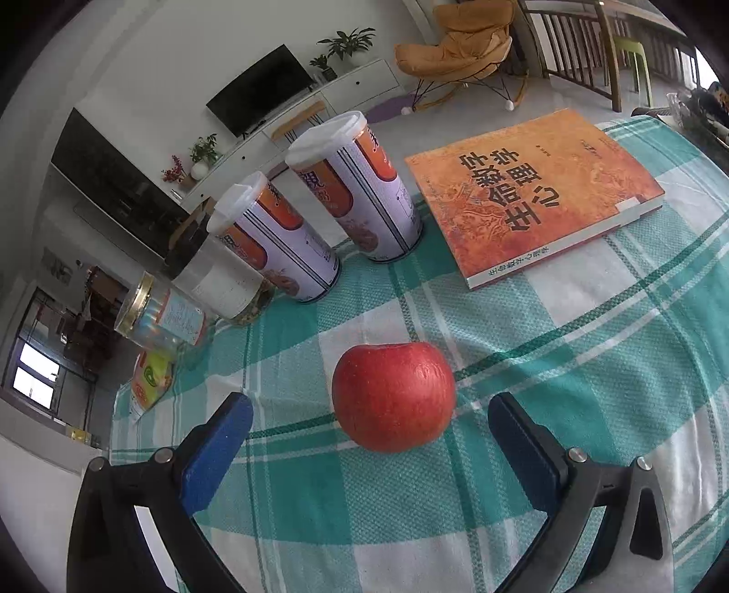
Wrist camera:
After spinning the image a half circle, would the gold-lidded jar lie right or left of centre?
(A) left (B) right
B
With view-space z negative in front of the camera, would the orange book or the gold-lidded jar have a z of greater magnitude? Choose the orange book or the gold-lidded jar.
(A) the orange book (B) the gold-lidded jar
B
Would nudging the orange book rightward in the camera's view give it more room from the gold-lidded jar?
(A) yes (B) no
A
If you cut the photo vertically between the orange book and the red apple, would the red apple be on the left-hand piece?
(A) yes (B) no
A
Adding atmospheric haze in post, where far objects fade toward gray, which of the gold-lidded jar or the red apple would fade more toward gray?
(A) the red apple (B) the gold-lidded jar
B
